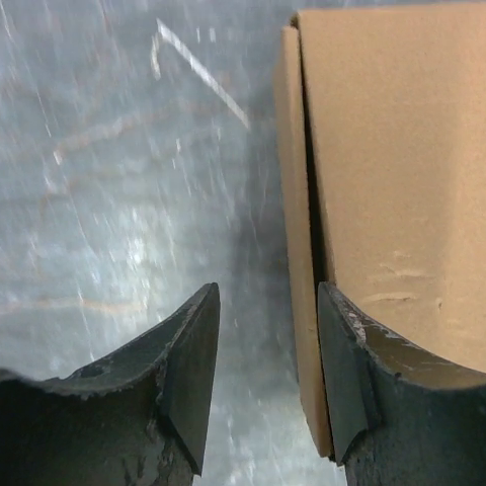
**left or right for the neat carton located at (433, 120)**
right

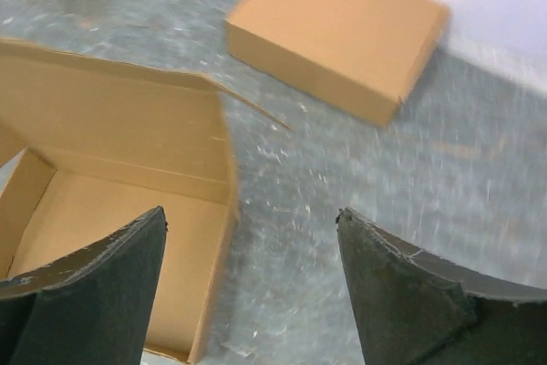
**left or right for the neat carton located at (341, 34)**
right

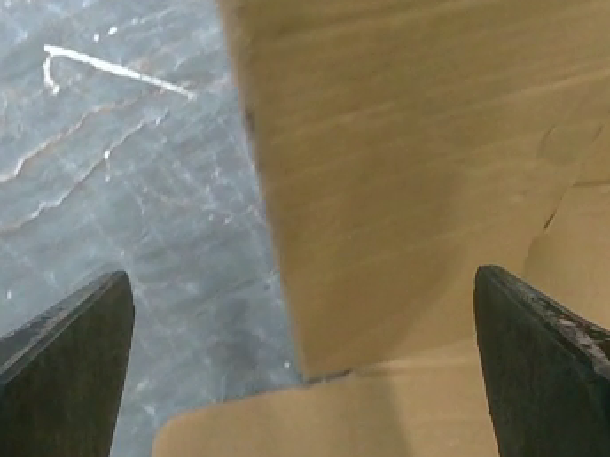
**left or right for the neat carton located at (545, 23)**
right

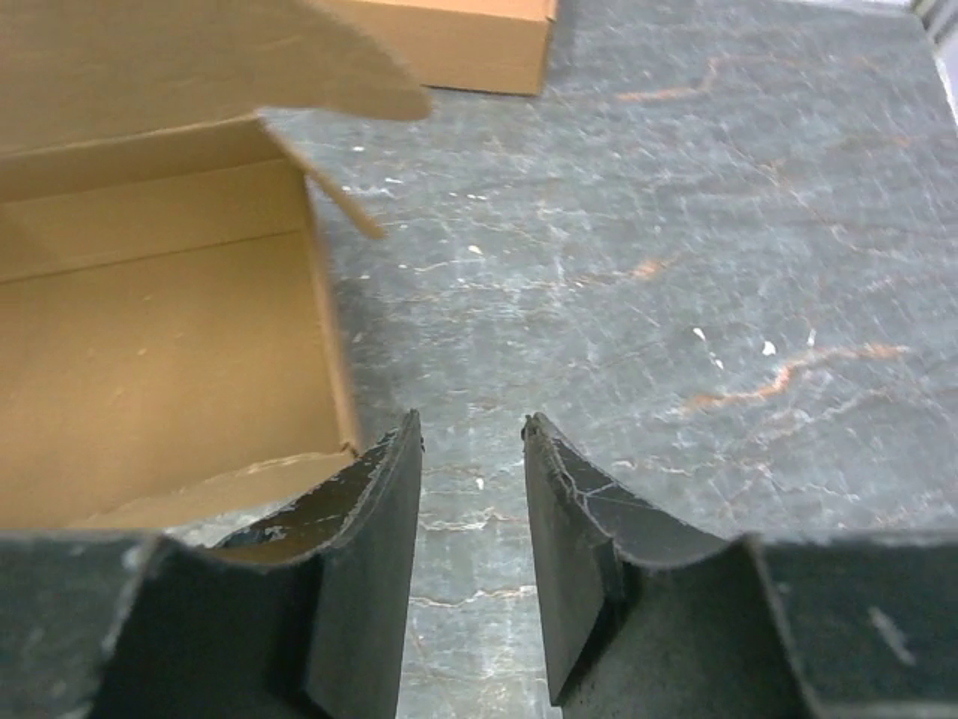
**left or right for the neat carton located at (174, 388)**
left

